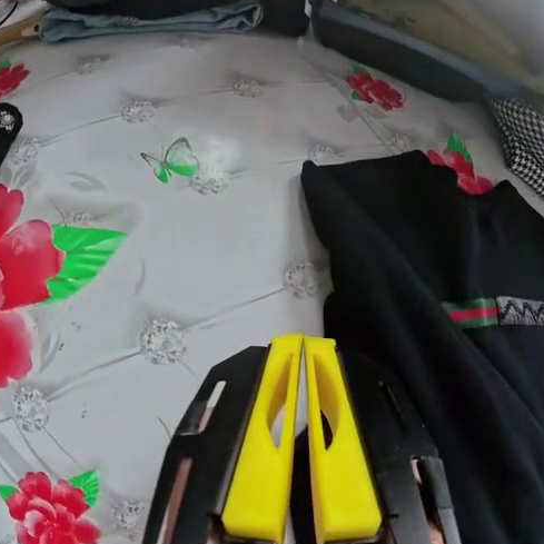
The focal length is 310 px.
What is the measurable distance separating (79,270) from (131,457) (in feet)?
0.499

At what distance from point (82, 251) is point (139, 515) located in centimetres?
21.3

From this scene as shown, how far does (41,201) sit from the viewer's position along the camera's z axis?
0.247 metres

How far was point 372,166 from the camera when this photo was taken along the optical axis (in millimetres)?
327

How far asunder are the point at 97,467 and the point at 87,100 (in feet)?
1.175

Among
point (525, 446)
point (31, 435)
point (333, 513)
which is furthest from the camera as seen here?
point (525, 446)

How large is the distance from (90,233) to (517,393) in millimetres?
463

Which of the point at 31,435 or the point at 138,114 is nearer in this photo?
the point at 31,435

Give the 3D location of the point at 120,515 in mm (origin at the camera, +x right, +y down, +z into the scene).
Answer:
(-123, 175, 175)

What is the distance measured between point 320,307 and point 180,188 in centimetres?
16.4

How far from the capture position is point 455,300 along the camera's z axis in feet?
0.957

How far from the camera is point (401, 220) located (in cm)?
30.9

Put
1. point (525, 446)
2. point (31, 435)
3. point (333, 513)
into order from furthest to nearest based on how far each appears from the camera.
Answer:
point (525, 446) > point (31, 435) > point (333, 513)

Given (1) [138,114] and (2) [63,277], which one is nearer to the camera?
(2) [63,277]

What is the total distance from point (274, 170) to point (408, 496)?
0.964 feet

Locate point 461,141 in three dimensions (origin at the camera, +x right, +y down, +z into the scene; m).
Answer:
(0.274, -0.210, 0.407)

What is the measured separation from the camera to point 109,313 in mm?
228

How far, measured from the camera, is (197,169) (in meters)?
0.288

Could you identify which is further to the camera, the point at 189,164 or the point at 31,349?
the point at 189,164

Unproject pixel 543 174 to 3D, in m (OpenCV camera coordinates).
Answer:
(0.438, -0.191, 0.394)

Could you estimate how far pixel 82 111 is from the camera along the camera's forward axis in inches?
11.37

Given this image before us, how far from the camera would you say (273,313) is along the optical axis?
25.5cm

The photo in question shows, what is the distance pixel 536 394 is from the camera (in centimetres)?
27.6
